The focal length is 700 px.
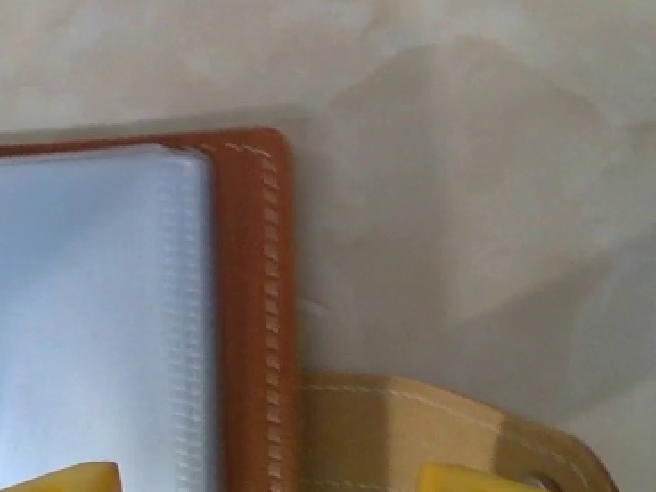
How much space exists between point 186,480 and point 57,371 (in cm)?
2.9

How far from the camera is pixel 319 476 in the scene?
0.121 metres

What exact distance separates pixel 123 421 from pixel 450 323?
57 millimetres

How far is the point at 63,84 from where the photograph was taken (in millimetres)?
130

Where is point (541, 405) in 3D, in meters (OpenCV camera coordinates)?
(0.034, 0.026, 0.117)

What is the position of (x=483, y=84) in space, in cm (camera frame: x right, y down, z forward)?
(2.6, -2.7, 11.8)

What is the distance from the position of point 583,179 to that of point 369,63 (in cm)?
4.0

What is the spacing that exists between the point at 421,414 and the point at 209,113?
6.4cm

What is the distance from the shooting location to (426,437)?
0.387 ft

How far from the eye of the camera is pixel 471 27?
118 millimetres

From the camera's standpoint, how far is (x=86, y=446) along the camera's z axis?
0.119m

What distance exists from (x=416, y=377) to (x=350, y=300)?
0.055 ft

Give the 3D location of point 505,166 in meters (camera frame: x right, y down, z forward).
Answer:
(0.029, -0.013, 0.118)

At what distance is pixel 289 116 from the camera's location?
12.3 centimetres

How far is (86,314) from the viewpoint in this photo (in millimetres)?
118

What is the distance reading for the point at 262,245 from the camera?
118mm

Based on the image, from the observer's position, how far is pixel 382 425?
119mm

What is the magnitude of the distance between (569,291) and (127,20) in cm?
9.2
